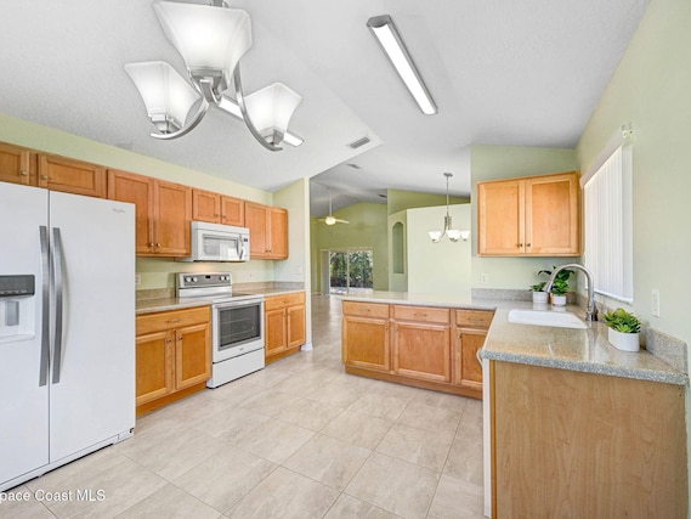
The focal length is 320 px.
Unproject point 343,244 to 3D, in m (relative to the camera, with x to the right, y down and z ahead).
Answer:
(-0.12, -0.51, 11.33)

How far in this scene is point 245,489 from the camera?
5.99 feet

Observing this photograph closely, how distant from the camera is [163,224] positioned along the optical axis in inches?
126

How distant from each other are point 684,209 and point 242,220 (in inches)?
156

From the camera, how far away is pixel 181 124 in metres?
1.52

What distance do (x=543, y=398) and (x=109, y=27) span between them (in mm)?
3127

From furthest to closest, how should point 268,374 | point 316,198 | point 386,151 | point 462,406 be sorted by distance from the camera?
1. point 316,198
2. point 386,151
3. point 268,374
4. point 462,406

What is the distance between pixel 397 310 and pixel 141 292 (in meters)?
2.71

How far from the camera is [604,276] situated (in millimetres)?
2271

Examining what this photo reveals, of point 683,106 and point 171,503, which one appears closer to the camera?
point 683,106

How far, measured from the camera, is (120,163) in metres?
3.06

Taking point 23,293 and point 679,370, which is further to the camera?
point 23,293

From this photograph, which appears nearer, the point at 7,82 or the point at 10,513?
the point at 10,513

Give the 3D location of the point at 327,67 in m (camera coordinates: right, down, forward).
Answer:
(-0.15, -1.51, 2.51)

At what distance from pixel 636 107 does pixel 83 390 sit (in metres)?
3.60

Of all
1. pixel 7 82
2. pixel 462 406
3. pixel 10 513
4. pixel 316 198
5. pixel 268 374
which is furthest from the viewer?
pixel 316 198

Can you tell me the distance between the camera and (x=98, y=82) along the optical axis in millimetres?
2252

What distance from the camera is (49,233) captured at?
190 cm

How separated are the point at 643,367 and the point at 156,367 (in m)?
3.21

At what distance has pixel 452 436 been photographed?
244 cm

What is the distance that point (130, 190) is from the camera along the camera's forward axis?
2905mm

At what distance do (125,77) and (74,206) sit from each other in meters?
1.04

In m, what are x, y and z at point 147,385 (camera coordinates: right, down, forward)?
(-1.71, 1.09, 2.66)
